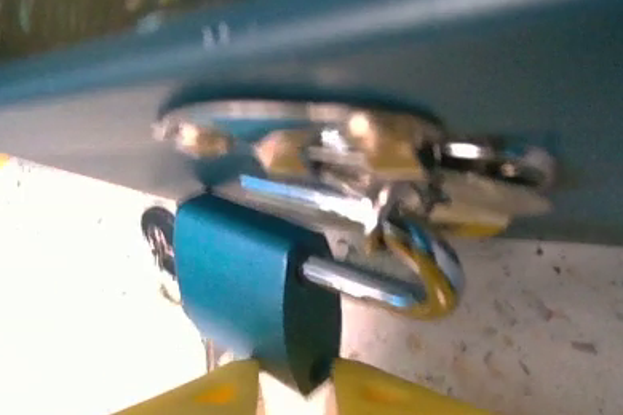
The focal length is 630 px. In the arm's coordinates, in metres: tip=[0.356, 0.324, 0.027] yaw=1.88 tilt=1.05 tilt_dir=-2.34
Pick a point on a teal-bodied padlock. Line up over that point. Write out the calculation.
Teal-bodied padlock: pixel (246, 275)
Going straight down, the gripper lands at: (295, 391)
Gap right in the picture ≈ 0.006 m (measured in the arm's xy plane; from this camera angle, the point appears left of the landing spot)
Gap up in the picture ≈ 0.014 m
Picture right, in the arm's axes = (cos(yaw), sin(yaw)) = (cos(1.88), sin(1.88)) = (-0.304, 0.953)
Picture up, in the arm's axes = (-sin(yaw), cos(yaw)) = (-0.953, -0.304)
Move = gap right × picture right + gap up × picture up = 0.006 × (-0.304, 0.953) + 0.014 × (-0.953, -0.304) = (-0.015, 0.001) m
Target = tip + move = (0.356, 0.324) + (-0.015, 0.001) = (0.341, 0.325) m
Distance to move = √((-0.015)² + 0.001²) = 0.015 m
Lined up already (within 0.02 m)? 0.015 < 0.02, so yes
